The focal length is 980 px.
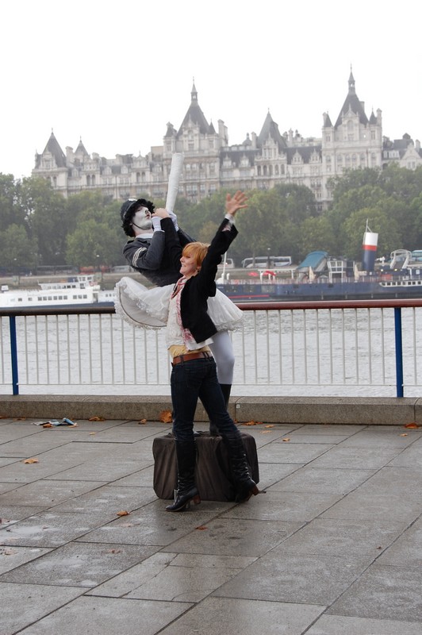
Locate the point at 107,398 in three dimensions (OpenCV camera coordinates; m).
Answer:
(-0.87, 0.68, 8.29)

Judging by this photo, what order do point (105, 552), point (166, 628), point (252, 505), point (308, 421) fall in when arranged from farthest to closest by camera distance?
point (308, 421), point (252, 505), point (105, 552), point (166, 628)

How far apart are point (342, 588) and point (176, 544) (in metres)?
0.95

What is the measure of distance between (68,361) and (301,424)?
2.40 meters

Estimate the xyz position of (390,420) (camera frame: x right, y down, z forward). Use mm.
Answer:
(1344, 768, 7340)

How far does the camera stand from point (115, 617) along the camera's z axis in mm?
3385

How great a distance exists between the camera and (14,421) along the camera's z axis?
27.2 ft

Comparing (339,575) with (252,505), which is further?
(252,505)

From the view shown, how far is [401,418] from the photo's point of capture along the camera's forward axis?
24.0 ft

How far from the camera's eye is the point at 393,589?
359 centimetres

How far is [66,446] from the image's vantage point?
22.7ft

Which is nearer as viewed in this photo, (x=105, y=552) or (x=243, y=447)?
(x=105, y=552)

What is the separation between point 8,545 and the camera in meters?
4.40

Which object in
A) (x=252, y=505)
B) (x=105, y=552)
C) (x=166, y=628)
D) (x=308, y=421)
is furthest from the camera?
(x=308, y=421)

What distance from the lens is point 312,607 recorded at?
11.2 ft

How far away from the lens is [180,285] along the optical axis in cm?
498

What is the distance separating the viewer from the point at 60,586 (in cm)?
376

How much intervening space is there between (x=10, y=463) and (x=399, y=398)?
9.89ft

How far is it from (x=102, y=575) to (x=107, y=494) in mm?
1492

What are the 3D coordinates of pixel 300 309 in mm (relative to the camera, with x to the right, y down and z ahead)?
(712, -66, 7832)

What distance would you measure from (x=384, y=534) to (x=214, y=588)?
1.02 m

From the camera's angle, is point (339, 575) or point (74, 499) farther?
point (74, 499)

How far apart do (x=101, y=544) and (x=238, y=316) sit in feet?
4.74
